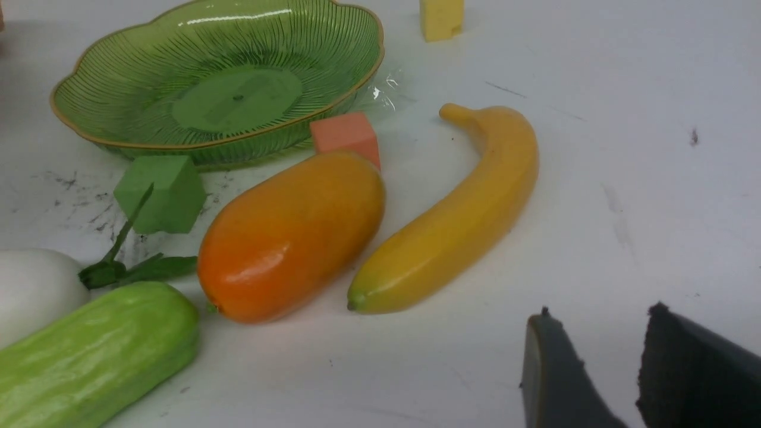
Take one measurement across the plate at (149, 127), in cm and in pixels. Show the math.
Real size: about 22.9 cm
Edges: (57, 84), (365, 84)
Apparent size = 365 - 57 = 308 px
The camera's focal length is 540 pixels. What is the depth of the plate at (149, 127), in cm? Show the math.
Distance = focal length * real size / apparent size = 540 * 22.9 / 308 = 40.1 cm
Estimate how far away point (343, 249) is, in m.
0.263
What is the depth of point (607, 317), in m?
0.257
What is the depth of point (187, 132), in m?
0.408
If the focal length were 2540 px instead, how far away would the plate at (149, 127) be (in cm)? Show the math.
Distance = focal length * real size / apparent size = 2540 * 22.9 / 308 = 188.9 cm
